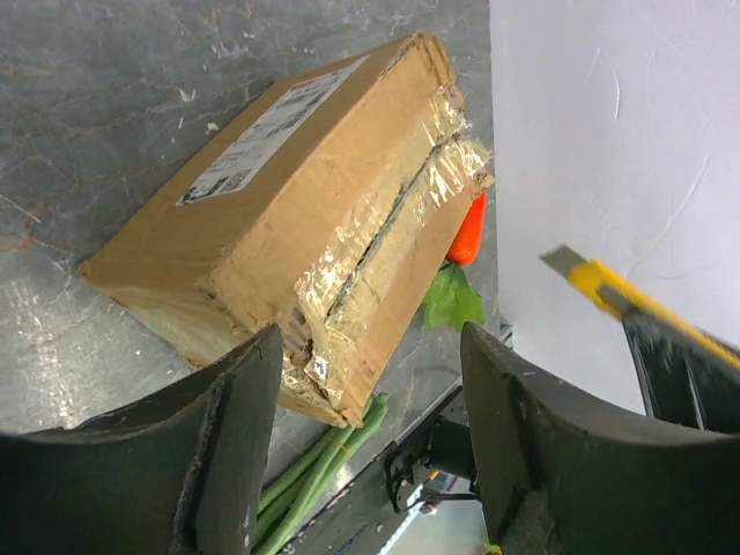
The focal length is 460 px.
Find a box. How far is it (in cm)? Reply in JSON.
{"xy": [312, 220], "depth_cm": 20.3}
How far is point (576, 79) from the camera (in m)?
0.64
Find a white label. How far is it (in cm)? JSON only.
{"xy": [229, 174], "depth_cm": 23.5}
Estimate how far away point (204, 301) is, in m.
0.17
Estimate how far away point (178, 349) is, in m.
0.28
